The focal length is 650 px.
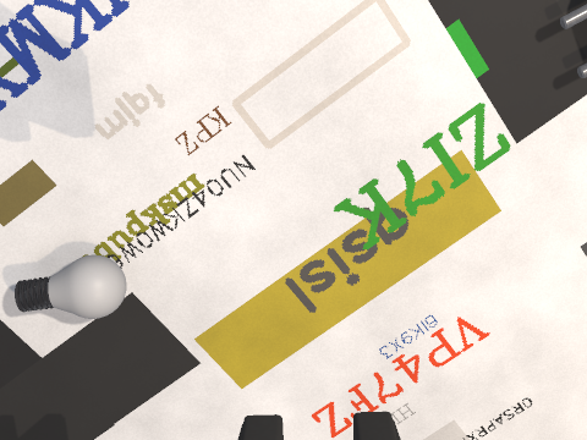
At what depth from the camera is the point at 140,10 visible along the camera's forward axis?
21.9cm

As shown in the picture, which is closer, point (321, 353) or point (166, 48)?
point (166, 48)

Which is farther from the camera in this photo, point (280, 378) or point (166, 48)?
point (280, 378)

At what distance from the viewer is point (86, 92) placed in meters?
0.23

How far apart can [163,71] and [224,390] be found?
13.2 cm

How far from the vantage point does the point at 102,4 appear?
0.22 m

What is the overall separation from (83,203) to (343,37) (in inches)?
4.38

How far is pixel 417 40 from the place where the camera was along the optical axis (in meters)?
0.23

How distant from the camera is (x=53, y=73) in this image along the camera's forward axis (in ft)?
0.73

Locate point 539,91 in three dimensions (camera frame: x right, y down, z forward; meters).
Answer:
(0.091, -0.048, 0.237)

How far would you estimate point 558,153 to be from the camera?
24.6 cm

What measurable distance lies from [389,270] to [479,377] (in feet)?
0.22

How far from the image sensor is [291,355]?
0.27 metres

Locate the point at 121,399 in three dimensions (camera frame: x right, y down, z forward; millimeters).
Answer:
(-71, 74, 271)

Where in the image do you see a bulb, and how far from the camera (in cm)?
[76,289], 22.9 cm

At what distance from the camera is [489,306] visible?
0.877 ft

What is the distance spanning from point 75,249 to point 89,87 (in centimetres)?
6.2
